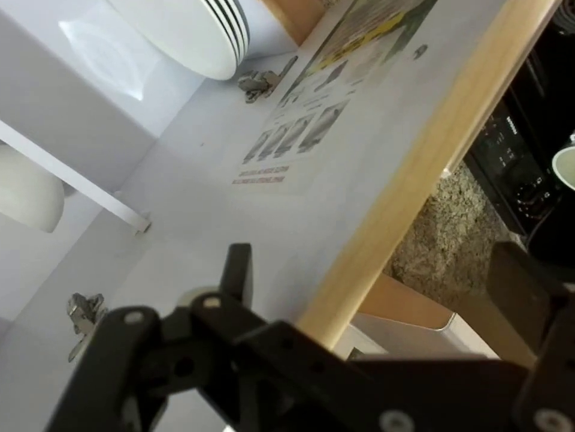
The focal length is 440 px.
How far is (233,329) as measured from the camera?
0.103m

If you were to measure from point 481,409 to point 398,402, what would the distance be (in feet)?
0.070

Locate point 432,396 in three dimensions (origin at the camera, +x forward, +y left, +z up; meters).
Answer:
(0.085, -0.028, -0.035)

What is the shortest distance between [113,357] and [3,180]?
0.571 m

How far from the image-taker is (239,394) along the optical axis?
98 millimetres

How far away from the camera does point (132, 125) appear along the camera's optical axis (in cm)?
69.4

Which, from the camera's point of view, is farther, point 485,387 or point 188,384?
point 188,384

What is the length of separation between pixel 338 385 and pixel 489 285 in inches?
4.20

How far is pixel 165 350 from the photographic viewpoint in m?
0.110

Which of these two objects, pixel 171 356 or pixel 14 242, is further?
pixel 14 242

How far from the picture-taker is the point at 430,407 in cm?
8.3

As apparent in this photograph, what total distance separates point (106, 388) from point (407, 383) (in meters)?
0.059

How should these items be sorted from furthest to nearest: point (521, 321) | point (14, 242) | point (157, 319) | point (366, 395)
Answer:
point (14, 242) > point (521, 321) > point (157, 319) > point (366, 395)

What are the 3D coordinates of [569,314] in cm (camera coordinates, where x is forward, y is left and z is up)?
(10.7, -6.9, -2.4)

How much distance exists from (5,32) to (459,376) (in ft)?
2.361

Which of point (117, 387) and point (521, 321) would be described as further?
point (521, 321)

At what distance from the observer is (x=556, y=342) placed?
0.302 ft

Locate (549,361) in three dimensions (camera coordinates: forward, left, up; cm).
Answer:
(8.6, -5.1, -2.9)

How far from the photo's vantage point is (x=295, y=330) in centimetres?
9.6

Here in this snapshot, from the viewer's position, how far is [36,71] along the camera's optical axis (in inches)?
24.64

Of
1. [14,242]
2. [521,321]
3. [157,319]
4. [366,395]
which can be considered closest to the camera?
[366,395]

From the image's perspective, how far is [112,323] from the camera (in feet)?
0.341

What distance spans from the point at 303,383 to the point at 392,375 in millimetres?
22
